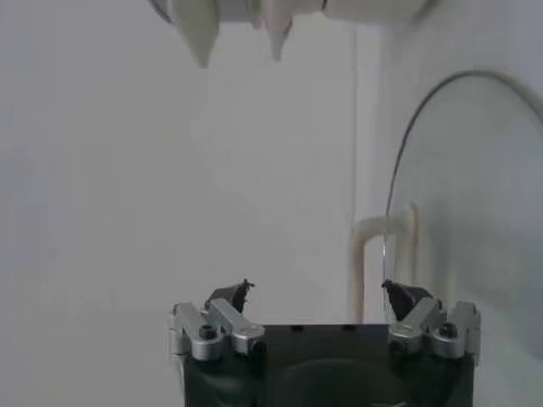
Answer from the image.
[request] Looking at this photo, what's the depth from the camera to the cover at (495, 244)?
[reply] 7.9 inches
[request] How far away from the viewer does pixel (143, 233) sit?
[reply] 24.7 inches
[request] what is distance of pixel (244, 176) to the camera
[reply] 24.5 inches
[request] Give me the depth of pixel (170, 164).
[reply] 24.4 inches
